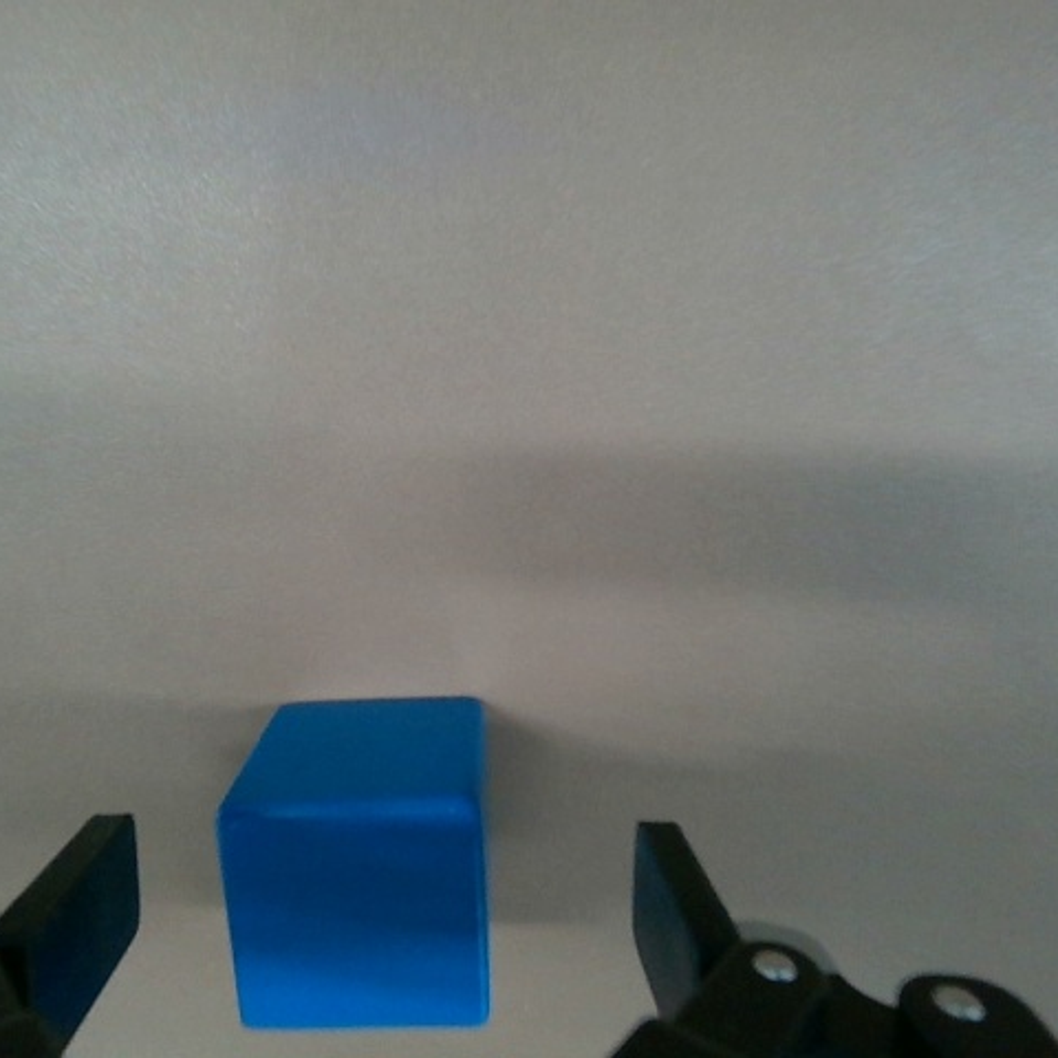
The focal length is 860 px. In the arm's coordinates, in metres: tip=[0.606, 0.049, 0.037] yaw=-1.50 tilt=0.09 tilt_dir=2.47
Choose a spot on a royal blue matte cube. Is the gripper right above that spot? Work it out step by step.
Royal blue matte cube: at (360, 862)
Going straight down, the gripper lands at: (394, 842)
Offset right in the picture ≈ -0.006 m
Offset up in the picture ≈ -0.002 m
Picture right, in the arm's axes = (cos(yaw), sin(yaw)) = (cos(-1.50), sin(-1.50)) = (0.071, -0.997)
Picture up, in the arm's axes = (-sin(yaw), cos(yaw)) = (0.997, 0.071)
Move = offset right × picture right + offset up × picture up = -0.006 × (0.071, -0.997) + (-0.002) × (0.997, 0.071) = (-0.002, 0.006) m
New position = tip + move = (0.606, 0.049) + (-0.002, 0.006) = (0.604, 0.055) m
Length of the move = √((-0.002)² + 0.006²) = 0.006 m
Lined up (within 0.02 m)? 0.006 < 0.02, so yes
